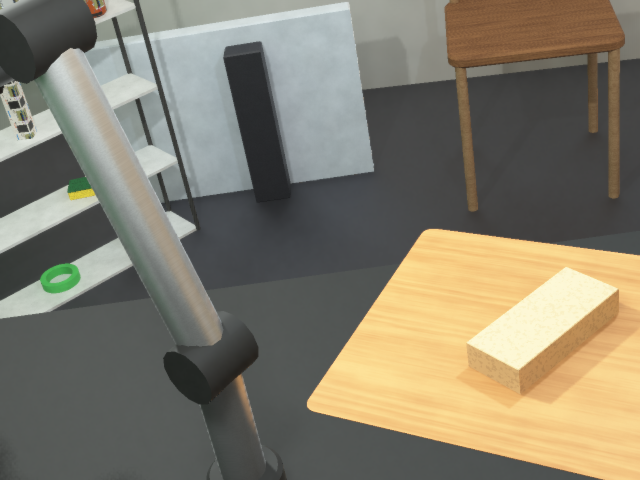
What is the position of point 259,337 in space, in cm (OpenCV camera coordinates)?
(-6.8, 11.0, 111.3)

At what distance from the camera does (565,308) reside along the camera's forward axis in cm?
101.6

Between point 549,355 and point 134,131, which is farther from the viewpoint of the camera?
point 134,131

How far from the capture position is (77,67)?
0.725 meters

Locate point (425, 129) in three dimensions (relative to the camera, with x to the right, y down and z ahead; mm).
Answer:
(340, -356, 3191)

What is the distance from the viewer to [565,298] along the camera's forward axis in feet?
3.379

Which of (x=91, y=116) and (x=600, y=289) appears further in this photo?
(x=600, y=289)

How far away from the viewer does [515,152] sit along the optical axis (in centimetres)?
297.5

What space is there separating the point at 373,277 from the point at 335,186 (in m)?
1.818

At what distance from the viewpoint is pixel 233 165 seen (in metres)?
2.996

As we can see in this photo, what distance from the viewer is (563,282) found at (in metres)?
1.053

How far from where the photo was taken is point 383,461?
92.6cm

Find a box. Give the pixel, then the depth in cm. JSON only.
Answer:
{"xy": [542, 329], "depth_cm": 99.5}

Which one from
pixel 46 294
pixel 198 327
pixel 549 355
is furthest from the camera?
pixel 46 294

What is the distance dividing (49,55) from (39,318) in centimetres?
57.6

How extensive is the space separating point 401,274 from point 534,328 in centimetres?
21.4

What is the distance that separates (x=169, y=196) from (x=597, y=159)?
1.285 metres

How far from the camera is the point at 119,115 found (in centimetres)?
290.1
